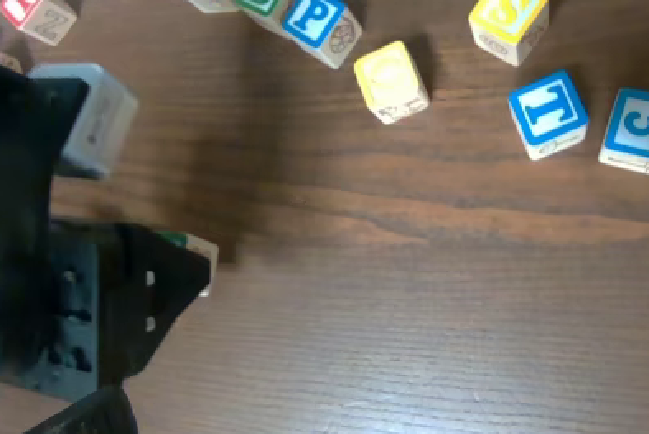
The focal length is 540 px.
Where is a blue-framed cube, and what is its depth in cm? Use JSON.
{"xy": [549, 111], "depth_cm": 25.8}
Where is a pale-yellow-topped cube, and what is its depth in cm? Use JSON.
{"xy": [387, 73], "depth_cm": 28.4}
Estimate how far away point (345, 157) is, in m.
0.318
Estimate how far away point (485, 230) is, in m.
0.290
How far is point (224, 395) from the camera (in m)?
0.323
